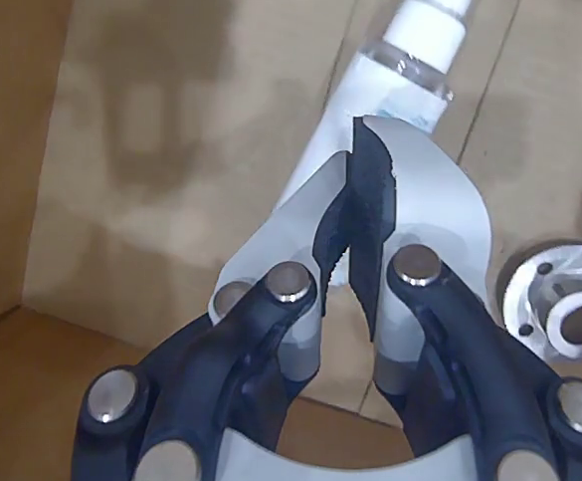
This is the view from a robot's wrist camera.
viewer distance to the metal flange at pixel (x=565, y=305): 0.182 metres
viewer distance to pixel (x=501, y=415): 0.066 metres
depth margin pixel (x=50, y=120) over pixel (x=360, y=209): 0.108 metres
lens-to-white spray bottle at pixel (x=426, y=31) distance: 0.143 metres
measured depth of pixel (x=485, y=405): 0.068 metres
sensor-to-pixel (x=215, y=418) distance: 0.073 metres
pixel (x=451, y=224) or pixel (x=18, y=463) in front: Pixel (x=451, y=224)
pixel (x=50, y=120) to pixel (x=18, y=463) straight line: 0.135 metres
